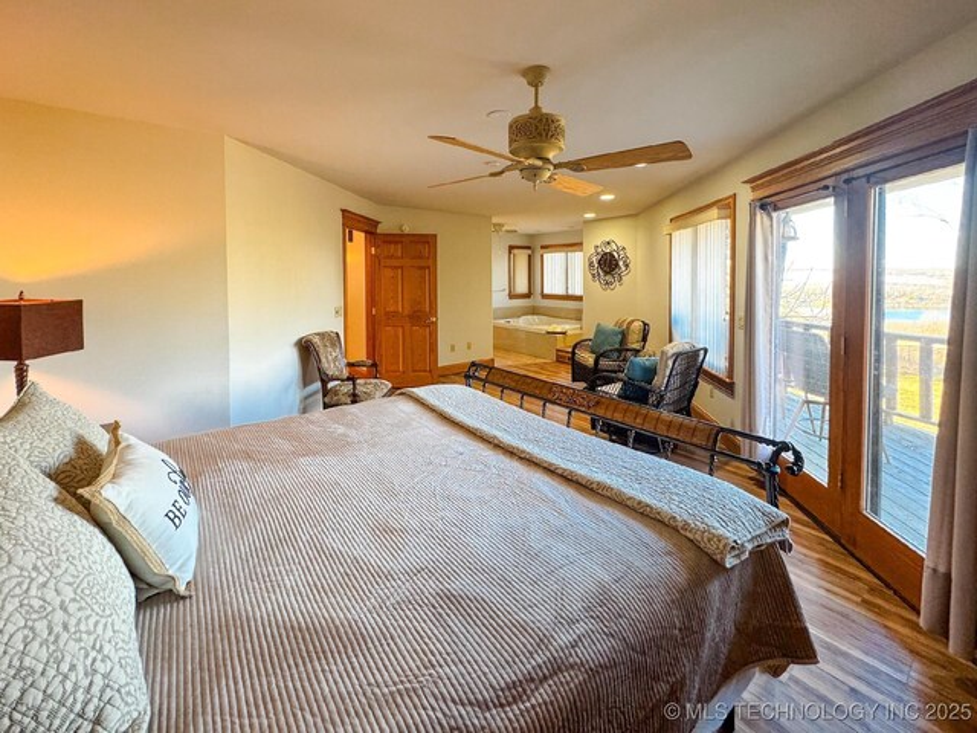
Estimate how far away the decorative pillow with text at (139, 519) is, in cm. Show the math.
Opposite edges: (105, 453), (192, 589)
True span ≈ 34.4 cm
Apparent span = √((192 - 105)² + (589 - 453)²) = 161 px
Focal length ≈ 540 px
Distance = focal length · true span / apparent span = 540 · 34.4 / 161 = 115.4 cm
